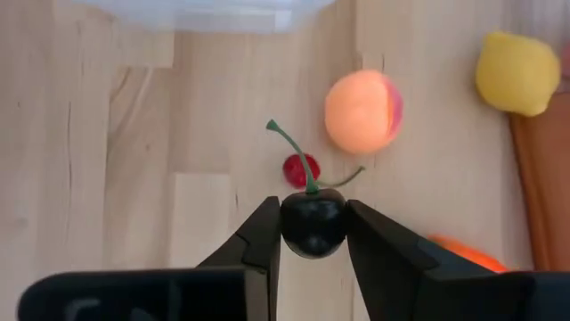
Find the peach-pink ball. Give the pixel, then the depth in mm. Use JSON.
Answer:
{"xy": [364, 112], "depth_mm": 177}

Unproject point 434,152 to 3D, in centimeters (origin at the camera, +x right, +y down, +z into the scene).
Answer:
(11.4, -0.9, 21.9)

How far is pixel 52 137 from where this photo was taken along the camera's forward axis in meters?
0.21

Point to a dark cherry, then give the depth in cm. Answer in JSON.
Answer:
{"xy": [311, 234], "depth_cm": 10.3}

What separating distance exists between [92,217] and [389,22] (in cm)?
27.0

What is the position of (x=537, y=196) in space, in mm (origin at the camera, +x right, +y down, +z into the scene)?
(186, 24, 210)

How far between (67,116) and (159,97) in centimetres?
7.1

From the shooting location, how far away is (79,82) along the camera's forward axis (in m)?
0.22

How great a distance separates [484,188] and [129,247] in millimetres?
270

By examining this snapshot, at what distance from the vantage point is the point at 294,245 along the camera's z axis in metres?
0.11

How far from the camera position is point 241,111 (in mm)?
217

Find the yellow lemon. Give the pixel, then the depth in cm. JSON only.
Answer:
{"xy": [516, 72], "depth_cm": 18.6}

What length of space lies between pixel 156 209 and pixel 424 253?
0.637ft

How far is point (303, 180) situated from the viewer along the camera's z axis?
198 millimetres

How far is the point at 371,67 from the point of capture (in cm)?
22.2

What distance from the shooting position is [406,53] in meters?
0.22

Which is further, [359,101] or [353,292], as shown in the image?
[353,292]

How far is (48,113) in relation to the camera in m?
0.21

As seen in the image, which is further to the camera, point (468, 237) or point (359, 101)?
point (468, 237)
